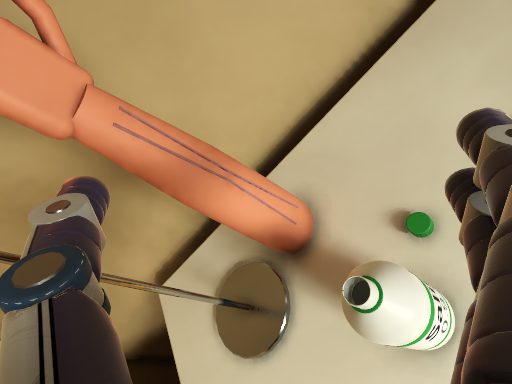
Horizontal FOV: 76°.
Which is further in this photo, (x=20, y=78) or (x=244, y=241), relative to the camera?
(x=244, y=241)

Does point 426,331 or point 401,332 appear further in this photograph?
point 426,331

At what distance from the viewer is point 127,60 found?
19.71 inches

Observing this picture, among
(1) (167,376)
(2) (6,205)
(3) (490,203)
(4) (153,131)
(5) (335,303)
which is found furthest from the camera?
(1) (167,376)

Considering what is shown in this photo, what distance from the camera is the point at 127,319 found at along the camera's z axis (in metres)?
0.896

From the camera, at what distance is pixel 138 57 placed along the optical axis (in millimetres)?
504

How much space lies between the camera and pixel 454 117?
0.453 m

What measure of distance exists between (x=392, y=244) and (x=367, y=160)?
0.459 feet

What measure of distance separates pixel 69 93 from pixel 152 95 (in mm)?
279

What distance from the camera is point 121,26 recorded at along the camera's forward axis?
1.543 feet

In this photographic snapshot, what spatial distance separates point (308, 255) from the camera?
1.689 ft

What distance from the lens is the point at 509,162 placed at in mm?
82

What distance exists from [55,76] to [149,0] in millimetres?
259

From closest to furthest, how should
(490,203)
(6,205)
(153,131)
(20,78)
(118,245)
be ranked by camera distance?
(490,203)
(20,78)
(153,131)
(6,205)
(118,245)

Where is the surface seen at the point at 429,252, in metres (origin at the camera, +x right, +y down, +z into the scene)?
(0.216, 0.075, 0.409)

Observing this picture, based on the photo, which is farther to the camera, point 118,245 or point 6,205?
point 118,245

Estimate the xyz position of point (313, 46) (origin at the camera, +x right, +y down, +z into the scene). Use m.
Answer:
(0.108, -0.272, 0.615)

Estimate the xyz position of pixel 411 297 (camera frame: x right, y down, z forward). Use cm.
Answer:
(12.7, 8.6, 26.9)

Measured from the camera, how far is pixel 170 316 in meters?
0.660

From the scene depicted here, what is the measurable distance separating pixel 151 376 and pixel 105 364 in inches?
45.61

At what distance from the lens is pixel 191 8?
0.493m

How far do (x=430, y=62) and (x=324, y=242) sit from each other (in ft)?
1.059

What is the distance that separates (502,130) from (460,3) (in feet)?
1.841
